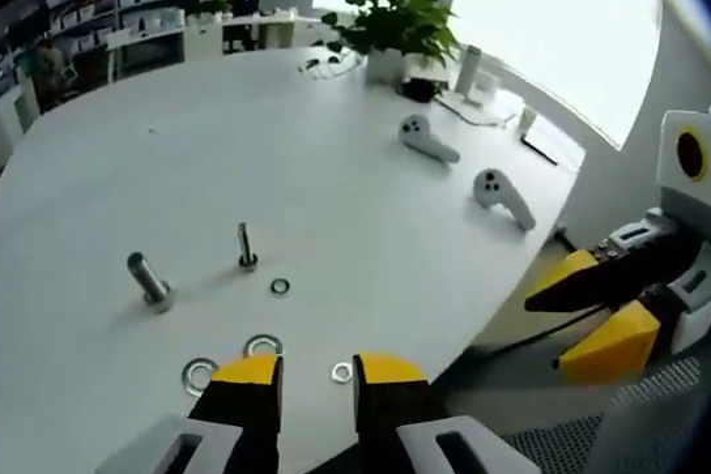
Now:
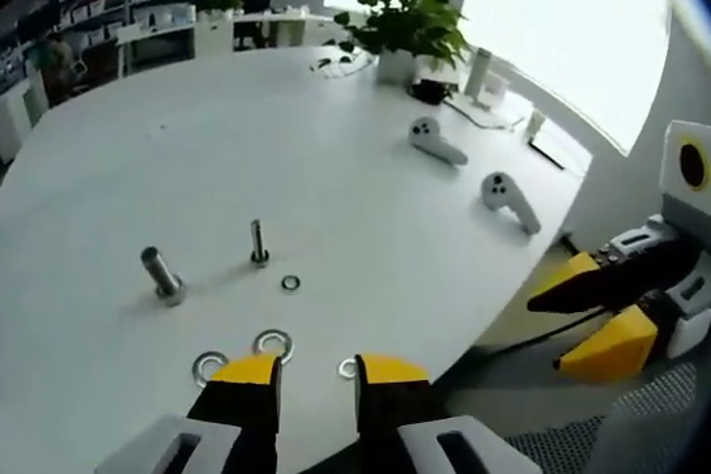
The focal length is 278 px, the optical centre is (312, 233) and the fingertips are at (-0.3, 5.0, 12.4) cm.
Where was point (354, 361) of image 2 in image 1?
[350, 363]
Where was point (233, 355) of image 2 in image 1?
[222, 361]
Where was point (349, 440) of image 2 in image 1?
[349, 442]
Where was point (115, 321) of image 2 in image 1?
[106, 329]
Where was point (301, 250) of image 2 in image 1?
[291, 252]
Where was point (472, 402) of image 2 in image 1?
[470, 403]
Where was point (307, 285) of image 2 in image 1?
[297, 287]
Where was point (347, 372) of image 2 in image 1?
[339, 376]
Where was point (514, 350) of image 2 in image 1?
[512, 350]
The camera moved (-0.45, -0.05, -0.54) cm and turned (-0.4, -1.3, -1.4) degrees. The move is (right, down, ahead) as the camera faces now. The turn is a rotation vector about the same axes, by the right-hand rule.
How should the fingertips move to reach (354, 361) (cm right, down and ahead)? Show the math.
Same point in image 1: (350, 363)
Lens distortion: small
Corrected for the turn = (350, 363) rotated by (0.4, 1.3, 1.4) degrees = (353, 362)
Disparity in x = 353 - 354 = -1 px, too small to triangulate
Depth ≈ 23.0 cm
Right of the camera ≈ 3.8 cm
Down from the camera ≈ 11.5 cm
Offset = (right, down, depth) - fingertips = (3.8, 11.5, 23.0) - (-0.3, 5.0, 12.4) = (4.1, 6.5, 10.6) cm
Would the fingertips close on that exact spot? no
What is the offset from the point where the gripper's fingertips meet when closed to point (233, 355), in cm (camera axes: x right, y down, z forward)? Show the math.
Same point in image 1: (222, 361)
Lens distortion: too large to triangulate
Depth ≈ 22.3 cm
Right of the camera ≈ -7.1 cm
Down from the camera ≈ 10.9 cm
Offset = (right, down, depth) - fingertips = (-7.1, 10.9, 22.3) - (-0.3, 5.0, 12.4) = (-6.8, 5.9, 9.9) cm
Would the fingertips close on that exact spot? no
